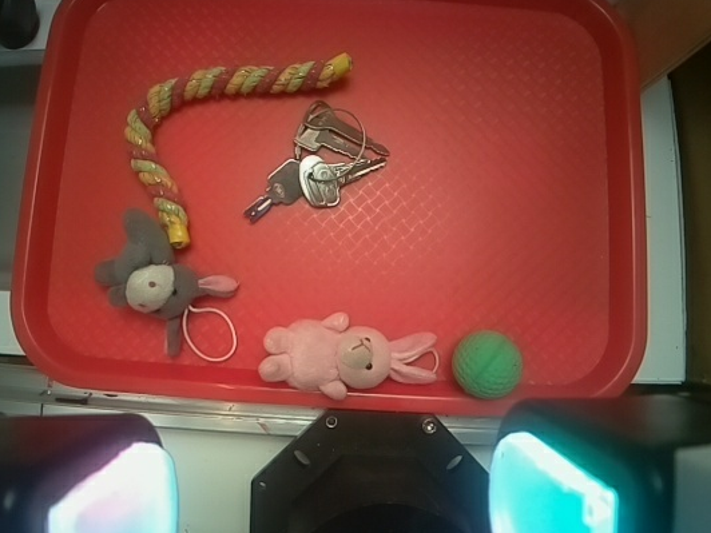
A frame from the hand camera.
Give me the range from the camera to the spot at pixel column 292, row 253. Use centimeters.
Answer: 28.9cm
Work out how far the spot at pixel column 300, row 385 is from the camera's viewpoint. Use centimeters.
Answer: 25.5cm
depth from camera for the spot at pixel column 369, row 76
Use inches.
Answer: 12.1in
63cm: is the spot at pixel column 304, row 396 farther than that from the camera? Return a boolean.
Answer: False
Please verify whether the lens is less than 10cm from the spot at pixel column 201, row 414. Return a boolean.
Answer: False
